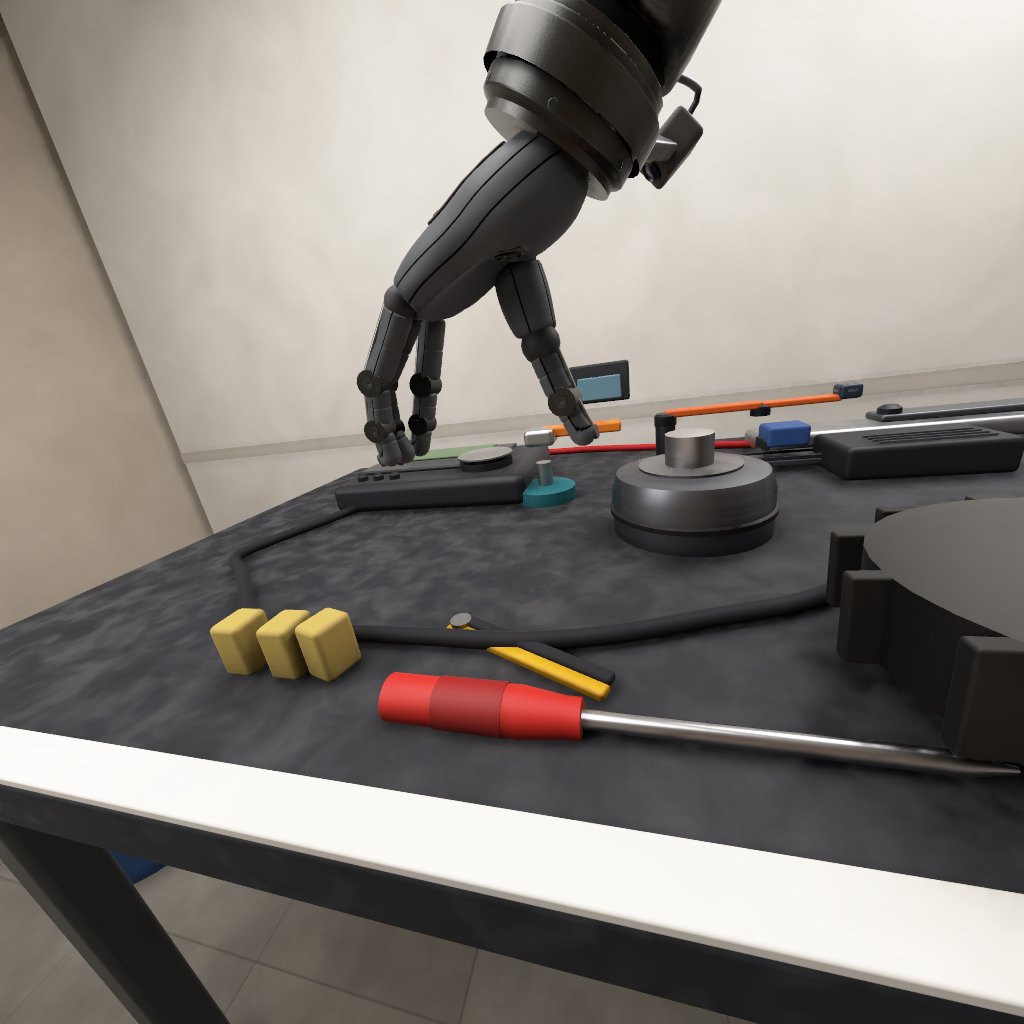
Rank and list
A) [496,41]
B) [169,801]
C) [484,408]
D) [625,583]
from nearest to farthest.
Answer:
1. [496,41]
2. [169,801]
3. [625,583]
4. [484,408]

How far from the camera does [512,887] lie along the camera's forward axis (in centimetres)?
18.0

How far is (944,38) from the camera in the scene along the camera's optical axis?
0.956 meters

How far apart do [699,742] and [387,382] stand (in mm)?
261

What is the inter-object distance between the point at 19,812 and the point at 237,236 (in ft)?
6.193

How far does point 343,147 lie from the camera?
1.341 meters

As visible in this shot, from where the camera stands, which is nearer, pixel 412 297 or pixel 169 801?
pixel 412 297

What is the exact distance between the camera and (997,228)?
41.16 inches

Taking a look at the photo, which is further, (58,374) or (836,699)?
(58,374)

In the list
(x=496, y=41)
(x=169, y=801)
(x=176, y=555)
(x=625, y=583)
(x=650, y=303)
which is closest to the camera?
(x=496, y=41)

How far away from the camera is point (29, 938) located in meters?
0.934

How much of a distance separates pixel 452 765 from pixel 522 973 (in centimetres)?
88.9

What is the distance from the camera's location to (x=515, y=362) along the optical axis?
145.1 centimetres

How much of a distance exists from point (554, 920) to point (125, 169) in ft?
8.201

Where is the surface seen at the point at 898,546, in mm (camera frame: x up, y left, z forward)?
(-22, -251, 265)

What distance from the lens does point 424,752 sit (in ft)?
0.858

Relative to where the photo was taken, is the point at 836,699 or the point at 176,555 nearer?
the point at 836,699

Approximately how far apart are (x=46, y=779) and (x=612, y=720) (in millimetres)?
376

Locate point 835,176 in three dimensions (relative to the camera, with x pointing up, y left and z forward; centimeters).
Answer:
(89.1, -85.9, 108.4)

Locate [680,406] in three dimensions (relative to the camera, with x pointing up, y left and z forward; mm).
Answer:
(354, -565, 1368)

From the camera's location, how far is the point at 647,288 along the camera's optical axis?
1.276 m

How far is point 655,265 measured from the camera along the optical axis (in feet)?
4.100

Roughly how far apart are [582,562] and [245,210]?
187.0 centimetres
